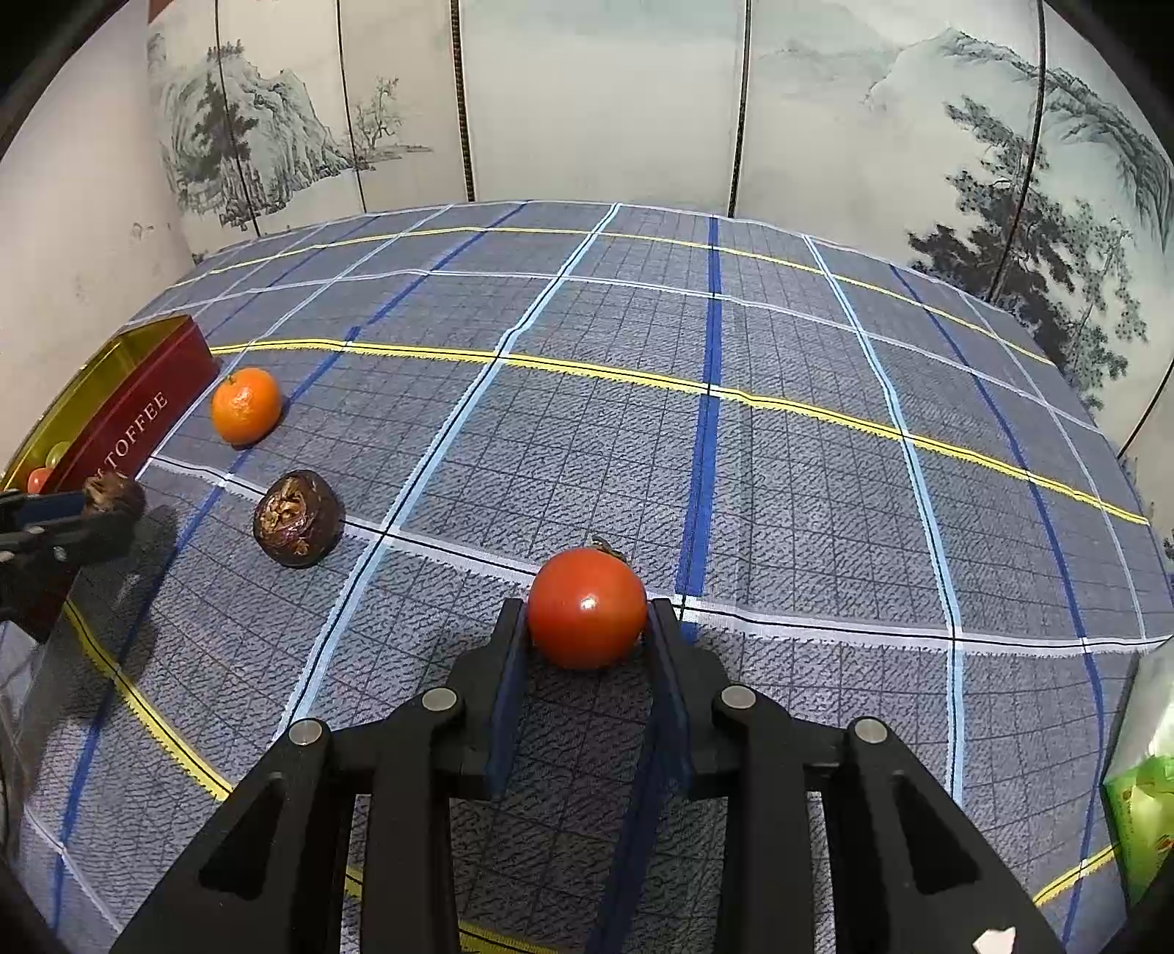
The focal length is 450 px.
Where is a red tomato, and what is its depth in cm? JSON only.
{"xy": [588, 604], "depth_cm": 10.3}
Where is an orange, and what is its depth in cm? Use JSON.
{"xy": [246, 402], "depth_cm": 16.7}
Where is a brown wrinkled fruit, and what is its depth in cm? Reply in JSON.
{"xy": [299, 511], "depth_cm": 13.3}
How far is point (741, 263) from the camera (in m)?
0.311
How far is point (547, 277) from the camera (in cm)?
28.2
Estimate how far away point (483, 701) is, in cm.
7.8
